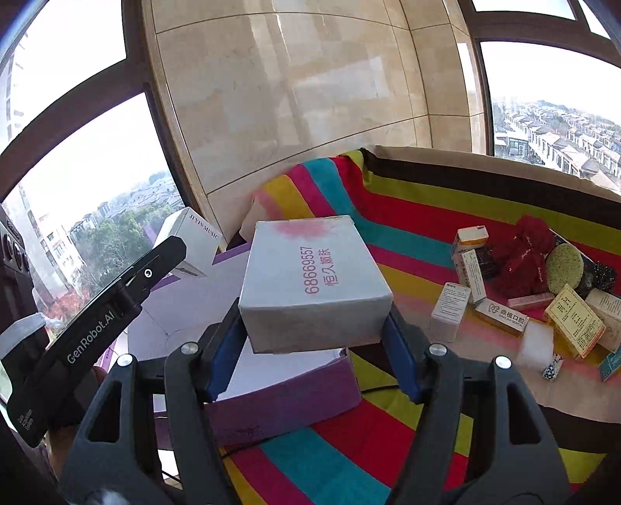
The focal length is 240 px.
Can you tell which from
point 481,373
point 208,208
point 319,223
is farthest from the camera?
point 208,208

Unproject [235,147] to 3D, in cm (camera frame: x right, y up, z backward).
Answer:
(-10.7, 14.8, -30.4)

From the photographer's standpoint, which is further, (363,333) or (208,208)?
(208,208)

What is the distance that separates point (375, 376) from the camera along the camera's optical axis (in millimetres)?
248

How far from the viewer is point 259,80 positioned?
0.283 meters

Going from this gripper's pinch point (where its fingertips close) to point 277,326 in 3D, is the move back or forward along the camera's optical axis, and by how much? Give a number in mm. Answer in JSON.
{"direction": "back", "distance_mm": 31}

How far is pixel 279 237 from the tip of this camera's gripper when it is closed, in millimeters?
49

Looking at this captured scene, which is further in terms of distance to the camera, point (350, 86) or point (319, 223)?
point (350, 86)

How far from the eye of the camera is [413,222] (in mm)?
450

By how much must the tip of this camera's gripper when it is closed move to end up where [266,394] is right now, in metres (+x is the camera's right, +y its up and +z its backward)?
(-0.034, -0.070, -0.023)

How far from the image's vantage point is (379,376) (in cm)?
24.7

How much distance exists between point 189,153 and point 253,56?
0.181m

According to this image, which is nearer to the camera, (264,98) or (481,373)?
(481,373)

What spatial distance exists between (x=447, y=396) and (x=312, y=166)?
0.385 metres

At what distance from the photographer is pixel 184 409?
0.049m

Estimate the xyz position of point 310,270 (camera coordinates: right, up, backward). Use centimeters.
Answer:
(0.0, -0.9, -11.1)

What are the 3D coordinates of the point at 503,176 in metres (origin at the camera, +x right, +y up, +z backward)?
(0.336, 0.132, -0.297)

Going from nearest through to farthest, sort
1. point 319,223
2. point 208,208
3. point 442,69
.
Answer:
point 319,223
point 208,208
point 442,69

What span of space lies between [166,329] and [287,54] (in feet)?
1.678

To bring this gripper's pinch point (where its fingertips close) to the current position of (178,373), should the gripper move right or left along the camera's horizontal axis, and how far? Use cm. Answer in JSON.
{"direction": "left", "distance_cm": 4.5}

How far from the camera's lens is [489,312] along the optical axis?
9.80 inches

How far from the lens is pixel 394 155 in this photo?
0.438 metres

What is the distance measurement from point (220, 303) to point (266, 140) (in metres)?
0.256

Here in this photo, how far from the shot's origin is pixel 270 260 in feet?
0.389

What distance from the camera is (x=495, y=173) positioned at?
306 mm

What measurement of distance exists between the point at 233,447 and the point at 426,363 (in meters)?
0.256

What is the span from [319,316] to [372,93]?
49.6 centimetres
